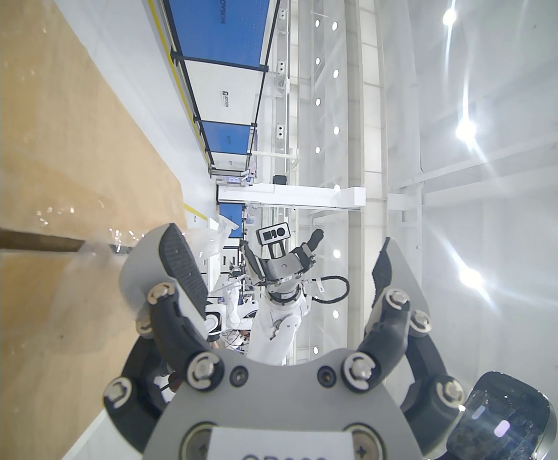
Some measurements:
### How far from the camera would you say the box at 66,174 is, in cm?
8.9 centimeters

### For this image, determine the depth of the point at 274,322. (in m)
0.444 meters

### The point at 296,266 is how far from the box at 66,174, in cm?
30.3 centimeters

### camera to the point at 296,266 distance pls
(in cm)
35.3 centimeters

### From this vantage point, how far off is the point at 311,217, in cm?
748.7 centimeters

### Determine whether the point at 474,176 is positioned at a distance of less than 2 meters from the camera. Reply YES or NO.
NO

